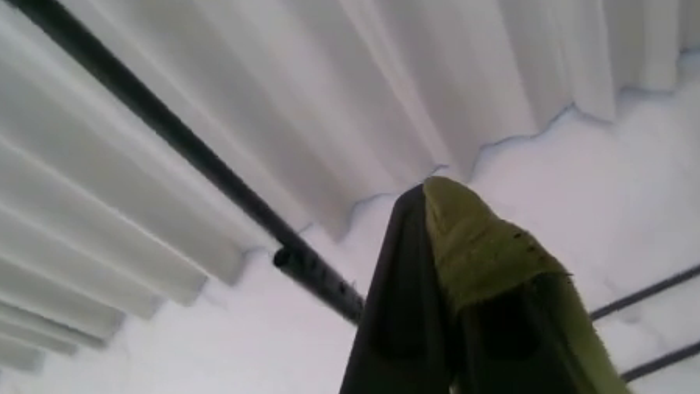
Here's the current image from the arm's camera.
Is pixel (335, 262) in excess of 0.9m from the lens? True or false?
true

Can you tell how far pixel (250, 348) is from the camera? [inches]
Somewhere near 56.7in.

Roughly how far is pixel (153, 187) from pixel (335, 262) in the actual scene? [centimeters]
Roughly 52.8cm.

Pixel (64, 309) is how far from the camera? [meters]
Estimated at 1.584m.

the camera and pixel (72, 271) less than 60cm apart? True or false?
false

